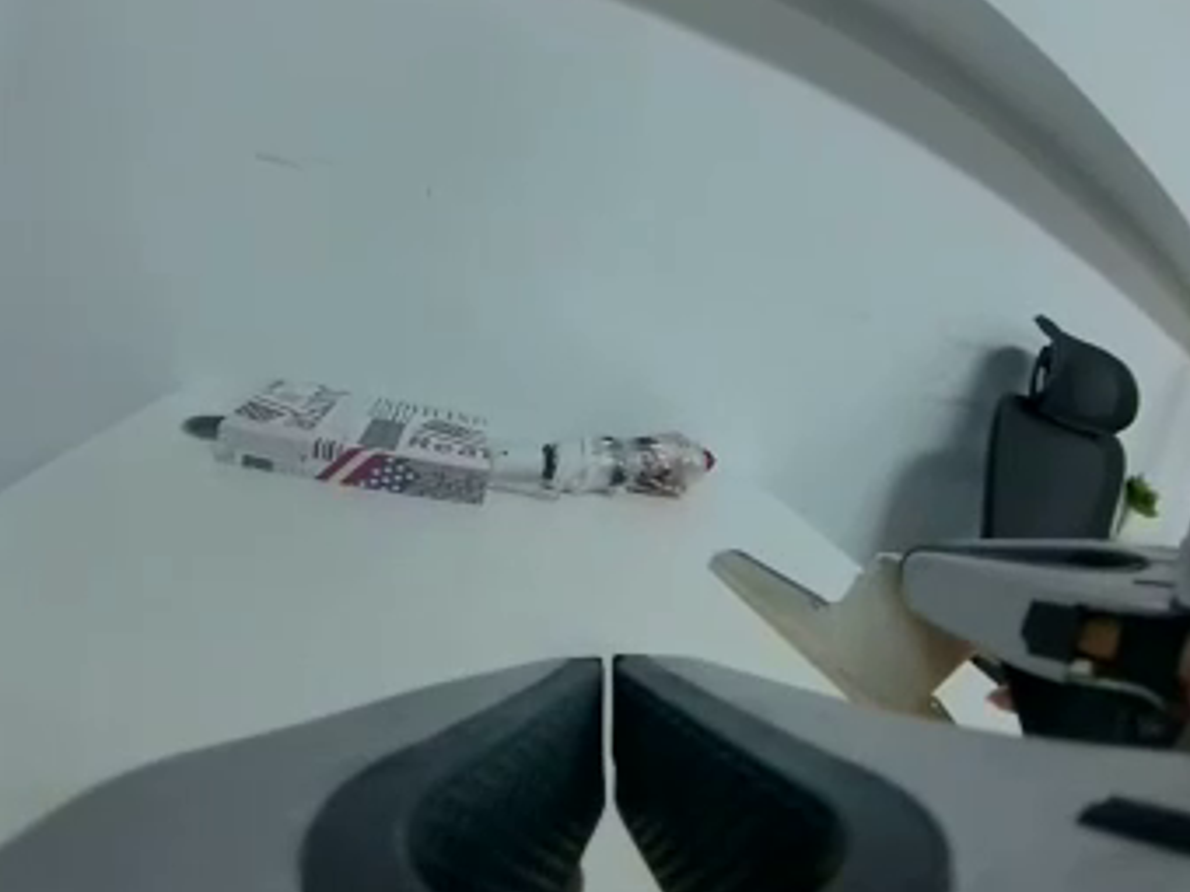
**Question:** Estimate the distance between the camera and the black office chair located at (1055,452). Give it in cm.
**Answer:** Depth: 73.0 cm.

